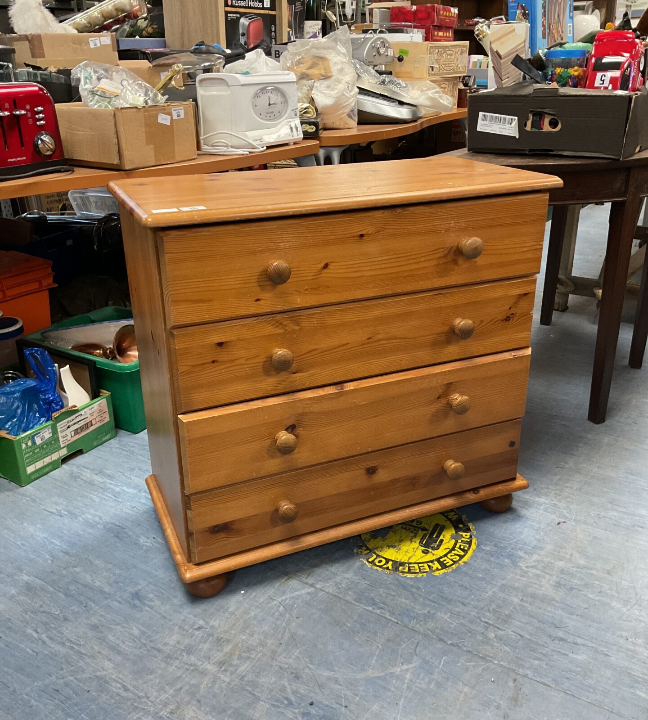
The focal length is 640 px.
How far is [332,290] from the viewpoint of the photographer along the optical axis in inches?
42.4

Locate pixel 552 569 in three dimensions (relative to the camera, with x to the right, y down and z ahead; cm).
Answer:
(45, 41, 127)

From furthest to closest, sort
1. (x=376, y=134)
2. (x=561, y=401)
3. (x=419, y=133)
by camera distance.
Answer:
(x=419, y=133) > (x=376, y=134) > (x=561, y=401)

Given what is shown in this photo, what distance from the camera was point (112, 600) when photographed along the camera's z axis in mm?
1196

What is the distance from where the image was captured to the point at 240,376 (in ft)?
3.50

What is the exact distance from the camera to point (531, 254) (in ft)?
4.01

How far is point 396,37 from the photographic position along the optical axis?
121 inches

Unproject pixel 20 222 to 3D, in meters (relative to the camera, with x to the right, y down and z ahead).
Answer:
(-1.02, -0.46, 2.16)

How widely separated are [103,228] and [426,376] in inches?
60.8

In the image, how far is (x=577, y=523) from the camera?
1.40 m

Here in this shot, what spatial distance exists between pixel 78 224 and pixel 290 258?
1.69 meters

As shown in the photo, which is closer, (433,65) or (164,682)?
(164,682)

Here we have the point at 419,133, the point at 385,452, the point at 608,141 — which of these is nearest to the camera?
the point at 385,452

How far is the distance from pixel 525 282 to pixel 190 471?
72cm

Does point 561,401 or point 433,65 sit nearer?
point 561,401

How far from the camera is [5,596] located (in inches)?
47.3

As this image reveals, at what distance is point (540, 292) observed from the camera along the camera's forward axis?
8.94ft

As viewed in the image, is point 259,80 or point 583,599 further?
point 259,80

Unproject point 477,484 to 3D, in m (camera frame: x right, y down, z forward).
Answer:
(0.33, 0.27, 1.38)

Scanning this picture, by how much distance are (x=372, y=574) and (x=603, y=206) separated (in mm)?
3919

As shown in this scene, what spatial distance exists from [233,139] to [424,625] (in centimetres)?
145

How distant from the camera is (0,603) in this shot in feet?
3.89

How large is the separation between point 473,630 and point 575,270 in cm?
232
